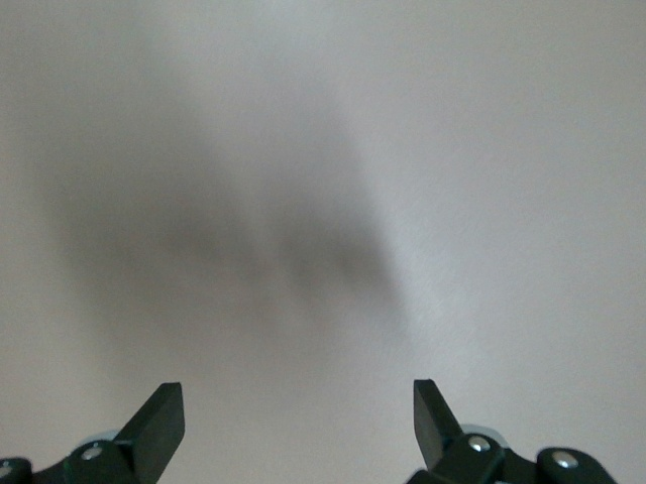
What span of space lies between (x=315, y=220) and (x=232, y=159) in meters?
0.08

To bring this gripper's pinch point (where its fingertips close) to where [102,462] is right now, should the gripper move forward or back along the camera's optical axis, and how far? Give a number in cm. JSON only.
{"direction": "back", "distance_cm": 6.5}

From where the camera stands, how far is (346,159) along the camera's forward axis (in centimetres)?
30.6

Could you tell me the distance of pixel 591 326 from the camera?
0.959 feet

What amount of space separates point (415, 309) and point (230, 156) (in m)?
0.19

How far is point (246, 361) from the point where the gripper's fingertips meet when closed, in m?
0.17

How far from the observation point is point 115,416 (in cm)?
33.3

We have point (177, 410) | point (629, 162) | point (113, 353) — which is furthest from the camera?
point (113, 353)

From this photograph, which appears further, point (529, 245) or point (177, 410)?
point (529, 245)

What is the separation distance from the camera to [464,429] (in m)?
0.30

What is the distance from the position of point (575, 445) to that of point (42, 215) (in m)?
0.47

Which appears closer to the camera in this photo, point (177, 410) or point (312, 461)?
point (177, 410)

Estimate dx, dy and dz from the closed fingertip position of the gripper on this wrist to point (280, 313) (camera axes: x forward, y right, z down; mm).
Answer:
(154, -26, -3)

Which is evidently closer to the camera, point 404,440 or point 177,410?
point 177,410

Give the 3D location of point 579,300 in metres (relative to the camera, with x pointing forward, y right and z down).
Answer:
(0.292, 0.192, 0.043)

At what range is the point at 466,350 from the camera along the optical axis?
301mm

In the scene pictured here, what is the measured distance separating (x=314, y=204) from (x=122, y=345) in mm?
203

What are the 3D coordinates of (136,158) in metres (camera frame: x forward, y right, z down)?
(0.323, -0.157, -0.071)

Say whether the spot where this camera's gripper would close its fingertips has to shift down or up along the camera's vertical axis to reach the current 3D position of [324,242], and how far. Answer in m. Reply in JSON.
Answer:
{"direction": "up", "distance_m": 0.061}

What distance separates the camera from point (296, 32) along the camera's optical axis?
308mm

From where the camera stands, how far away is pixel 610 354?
0.29 meters

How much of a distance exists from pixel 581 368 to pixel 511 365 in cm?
5.2

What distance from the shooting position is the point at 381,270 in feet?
1.01

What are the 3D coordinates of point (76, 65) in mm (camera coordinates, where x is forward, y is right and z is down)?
(326, -210, -151)

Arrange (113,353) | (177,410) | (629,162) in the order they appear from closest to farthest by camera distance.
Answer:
(177,410)
(629,162)
(113,353)

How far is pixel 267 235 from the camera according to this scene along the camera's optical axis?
31.7 cm

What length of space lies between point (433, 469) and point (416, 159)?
24.5cm
